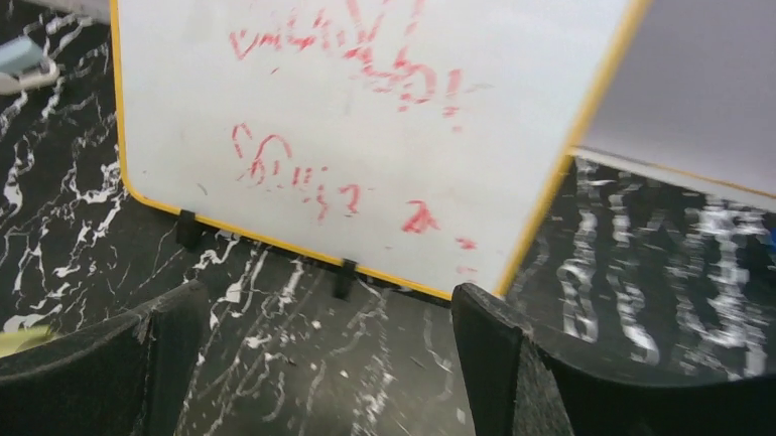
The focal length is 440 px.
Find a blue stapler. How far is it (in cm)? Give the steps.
Location: (17, 68)
Endpoints: (12, 41), (24, 89)
Size in pixels = √((24 - 12)² + (89 - 41)²) = 49 px
Real size ≈ 4.8 cm
Distance = focal length × real size / size in pixels = 440 × 4.8 / 49 = 43.1 cm
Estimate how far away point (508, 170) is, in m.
0.312
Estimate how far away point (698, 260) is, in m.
0.421
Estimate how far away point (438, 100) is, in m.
0.300
